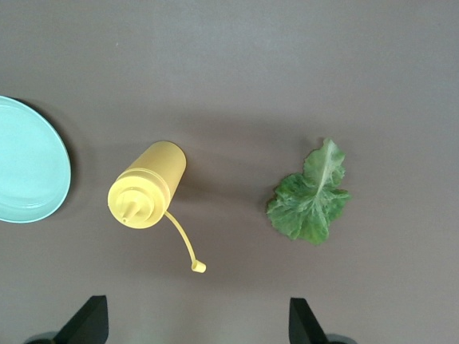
How wide does the hand have to open to take the green lettuce leaf? No need to be exact. Say it as you would aloud. Ten centimetres
Give an estimate of the overall length of the green lettuce leaf. No need to be exact. Say it as you would aloud. Sixteen centimetres
Estimate the true distance between the mint green plate near (9, 160) and the yellow squeeze bottle near (147, 186). No need to be exact. Say it as you would aloud. Thirty centimetres
How far back from the lens is the mint green plate? No need to be exact. Say it as you would aloud. Forty-eight centimetres
Quick one: depth of the green lettuce leaf? No need to be exact. Say it as you would aloud. Forty-seven centimetres
